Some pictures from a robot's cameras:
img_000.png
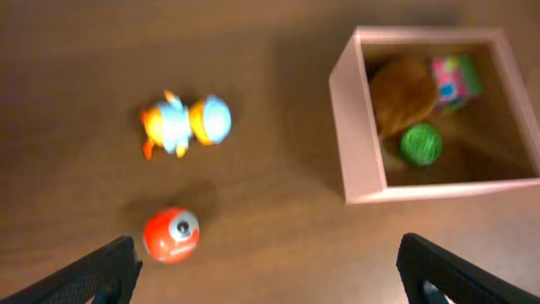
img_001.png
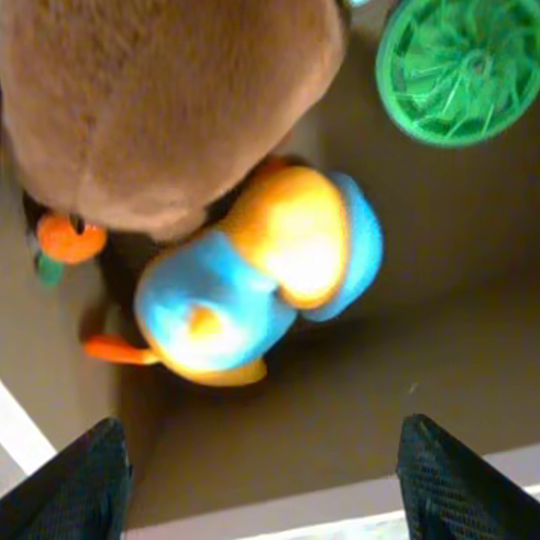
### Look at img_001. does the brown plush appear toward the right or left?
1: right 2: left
2

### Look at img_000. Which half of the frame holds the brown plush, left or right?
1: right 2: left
1

